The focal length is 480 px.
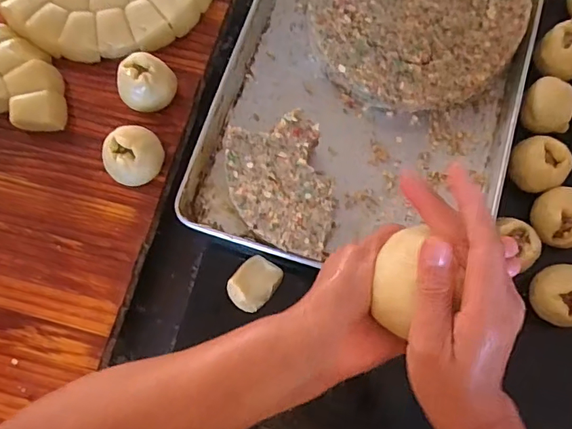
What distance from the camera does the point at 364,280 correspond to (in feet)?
1.00

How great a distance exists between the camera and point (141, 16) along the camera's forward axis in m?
0.70

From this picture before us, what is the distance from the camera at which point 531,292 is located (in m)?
0.61

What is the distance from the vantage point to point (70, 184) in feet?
2.20

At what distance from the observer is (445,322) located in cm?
26.3

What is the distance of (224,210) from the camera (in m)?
0.68

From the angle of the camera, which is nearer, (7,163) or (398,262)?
(398,262)

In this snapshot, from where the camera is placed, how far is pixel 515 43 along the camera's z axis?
67.9cm

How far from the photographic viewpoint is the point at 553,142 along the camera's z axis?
2.133ft

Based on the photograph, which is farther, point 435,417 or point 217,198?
point 217,198

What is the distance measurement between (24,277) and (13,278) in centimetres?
1.2

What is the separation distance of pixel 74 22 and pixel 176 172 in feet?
0.82

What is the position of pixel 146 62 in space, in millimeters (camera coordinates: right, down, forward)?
(-183, -197, 645)

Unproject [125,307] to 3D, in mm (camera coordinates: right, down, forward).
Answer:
(-207, 121, 614)

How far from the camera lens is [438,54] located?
2.256 feet

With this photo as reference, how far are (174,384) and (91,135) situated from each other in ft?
1.62

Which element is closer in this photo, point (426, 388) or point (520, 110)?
point (426, 388)

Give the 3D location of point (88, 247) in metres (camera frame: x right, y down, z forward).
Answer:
(-0.262, 0.046, 0.637)

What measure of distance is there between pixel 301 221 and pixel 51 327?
34.0cm

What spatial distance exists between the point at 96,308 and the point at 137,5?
42.3 cm

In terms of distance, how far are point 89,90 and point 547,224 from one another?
66.1 cm
